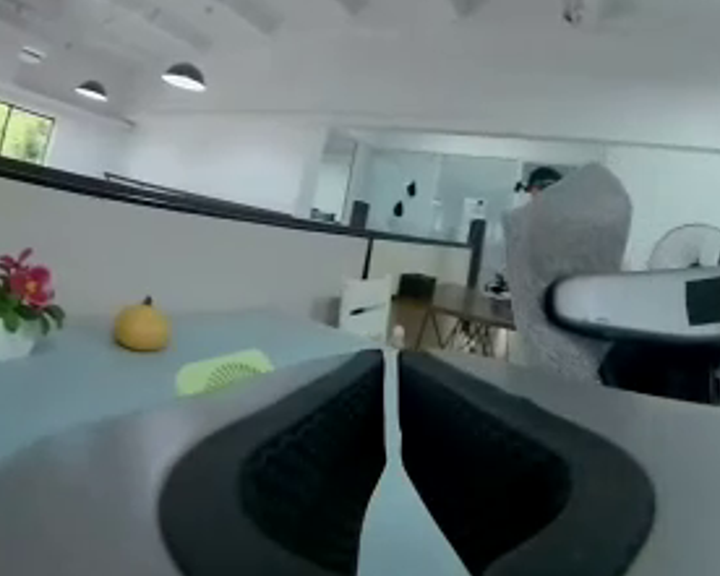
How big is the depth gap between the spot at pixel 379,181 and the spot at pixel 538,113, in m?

about 2.58m

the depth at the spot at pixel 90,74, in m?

about 4.63m

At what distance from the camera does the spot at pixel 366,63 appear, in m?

about 4.28m

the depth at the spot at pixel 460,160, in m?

about 5.40m

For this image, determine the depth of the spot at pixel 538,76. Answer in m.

about 3.33m

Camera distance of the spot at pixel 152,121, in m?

about 5.22m

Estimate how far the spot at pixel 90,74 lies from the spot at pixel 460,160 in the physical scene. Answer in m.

about 5.76m

